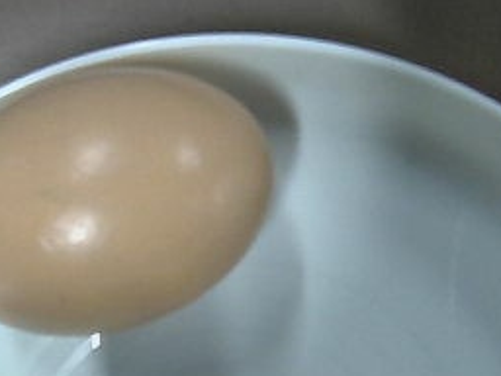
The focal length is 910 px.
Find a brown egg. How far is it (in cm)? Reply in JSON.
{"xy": [110, 192], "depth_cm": 14.0}
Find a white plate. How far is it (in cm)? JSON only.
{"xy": [451, 339], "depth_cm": 17.6}
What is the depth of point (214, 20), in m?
0.17
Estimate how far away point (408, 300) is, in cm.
17.4
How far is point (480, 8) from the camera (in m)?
0.17
